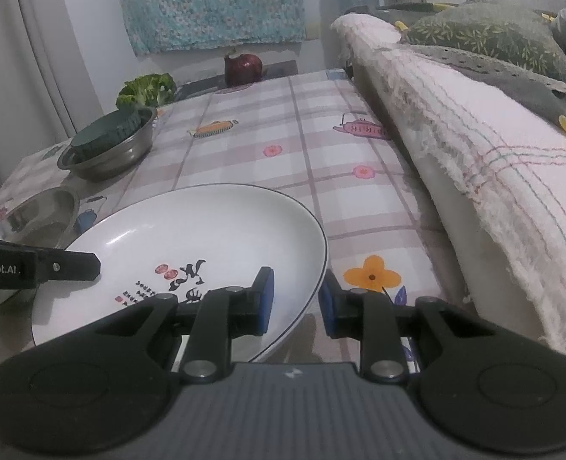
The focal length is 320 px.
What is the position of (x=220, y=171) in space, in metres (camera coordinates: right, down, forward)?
(-0.067, -0.062, 0.331)

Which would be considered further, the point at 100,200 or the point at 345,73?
the point at 345,73

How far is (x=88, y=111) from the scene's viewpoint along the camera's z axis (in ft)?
5.112

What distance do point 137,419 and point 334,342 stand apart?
144mm

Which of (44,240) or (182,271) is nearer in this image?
(182,271)

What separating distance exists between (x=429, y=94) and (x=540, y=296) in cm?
23.5

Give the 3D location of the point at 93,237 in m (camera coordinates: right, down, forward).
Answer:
(-0.137, 0.008, 0.200)

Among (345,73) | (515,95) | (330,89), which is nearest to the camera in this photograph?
(515,95)

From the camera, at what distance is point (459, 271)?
0.191m

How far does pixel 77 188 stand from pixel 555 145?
56.1 cm

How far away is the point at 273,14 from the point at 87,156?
1849 mm

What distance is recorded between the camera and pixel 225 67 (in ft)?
2.163

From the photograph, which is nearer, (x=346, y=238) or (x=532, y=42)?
(x=346, y=238)

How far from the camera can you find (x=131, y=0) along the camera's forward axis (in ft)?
5.121

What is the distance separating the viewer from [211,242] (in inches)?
8.13

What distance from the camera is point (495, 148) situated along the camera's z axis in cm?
18.0

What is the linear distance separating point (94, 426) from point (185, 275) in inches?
6.28

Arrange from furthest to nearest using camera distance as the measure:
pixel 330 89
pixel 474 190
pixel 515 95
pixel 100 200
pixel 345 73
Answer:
pixel 345 73, pixel 330 89, pixel 100 200, pixel 515 95, pixel 474 190

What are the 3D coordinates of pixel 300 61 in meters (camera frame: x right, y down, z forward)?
(0.109, -1.129, 1.918)

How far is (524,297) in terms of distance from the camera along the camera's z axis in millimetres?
119

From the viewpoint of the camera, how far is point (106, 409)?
0.043 metres

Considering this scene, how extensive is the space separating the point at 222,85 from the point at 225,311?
0.806 metres

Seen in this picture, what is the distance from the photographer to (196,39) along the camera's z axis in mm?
1778
